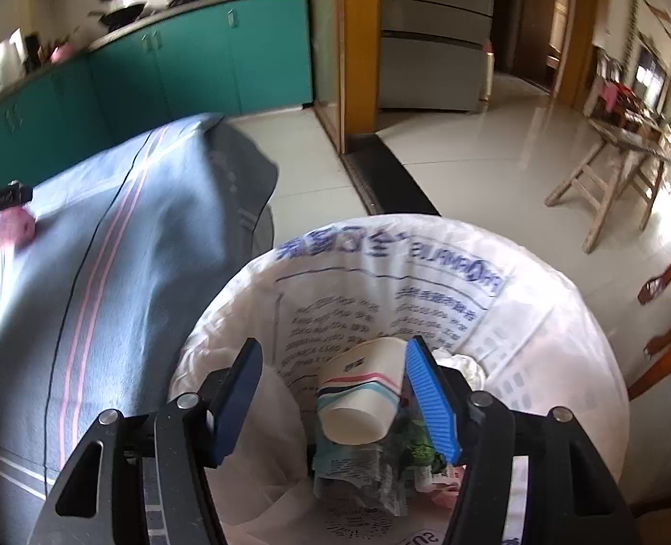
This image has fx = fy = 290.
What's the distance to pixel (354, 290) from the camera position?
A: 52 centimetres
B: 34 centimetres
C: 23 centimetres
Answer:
C
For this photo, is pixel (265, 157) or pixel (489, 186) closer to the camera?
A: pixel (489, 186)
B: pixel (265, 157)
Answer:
B
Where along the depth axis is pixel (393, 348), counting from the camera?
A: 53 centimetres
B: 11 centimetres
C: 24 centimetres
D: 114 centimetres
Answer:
C
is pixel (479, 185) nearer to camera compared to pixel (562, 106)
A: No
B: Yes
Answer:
B
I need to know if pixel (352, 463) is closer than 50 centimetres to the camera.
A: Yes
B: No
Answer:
A
